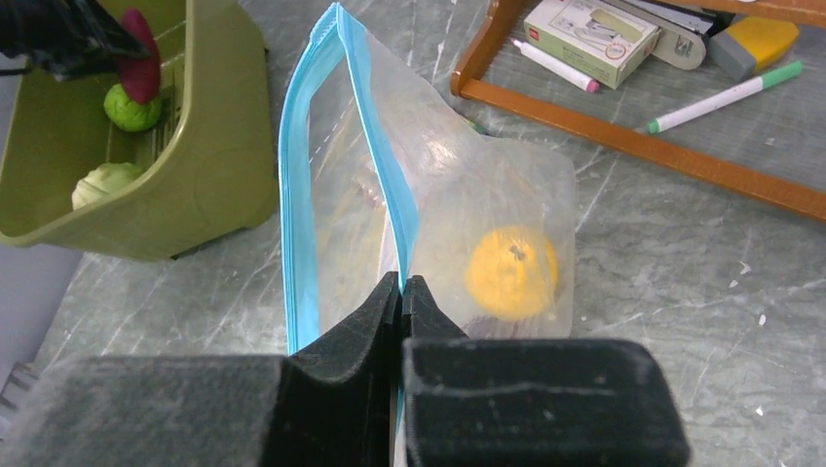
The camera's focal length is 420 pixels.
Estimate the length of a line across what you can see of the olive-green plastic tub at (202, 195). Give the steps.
Actual size ≈ 30.1 cm
Edges: (10, 130), (271, 130)
Size in the image = 271 − 10 = 261 px
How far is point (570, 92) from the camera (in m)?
0.434
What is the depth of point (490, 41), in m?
0.462
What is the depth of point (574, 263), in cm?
38.0
